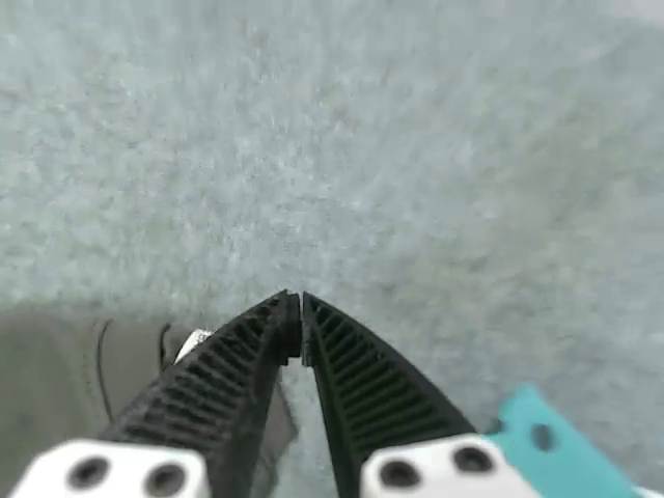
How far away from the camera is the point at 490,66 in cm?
23.3

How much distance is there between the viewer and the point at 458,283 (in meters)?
0.218

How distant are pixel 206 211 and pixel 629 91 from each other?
0.221 metres

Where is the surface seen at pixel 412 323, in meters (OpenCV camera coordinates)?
(0.032, 0.033, 0.212)

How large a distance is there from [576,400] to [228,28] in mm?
236

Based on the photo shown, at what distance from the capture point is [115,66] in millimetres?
204

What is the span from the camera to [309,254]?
0.684 ft

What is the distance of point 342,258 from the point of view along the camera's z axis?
0.691ft

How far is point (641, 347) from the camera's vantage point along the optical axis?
22.8 cm

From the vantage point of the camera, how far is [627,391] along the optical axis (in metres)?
0.224

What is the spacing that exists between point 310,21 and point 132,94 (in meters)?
0.088

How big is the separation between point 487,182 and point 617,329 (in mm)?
95

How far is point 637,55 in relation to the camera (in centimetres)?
24.6

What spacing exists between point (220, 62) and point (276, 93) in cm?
2.8

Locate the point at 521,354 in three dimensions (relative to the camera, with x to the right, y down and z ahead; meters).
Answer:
(0.084, 0.049, 0.218)

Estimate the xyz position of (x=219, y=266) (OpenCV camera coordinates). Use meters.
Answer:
(-0.052, 0.007, 0.202)

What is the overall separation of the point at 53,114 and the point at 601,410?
27.8 cm

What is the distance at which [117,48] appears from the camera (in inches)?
8.08
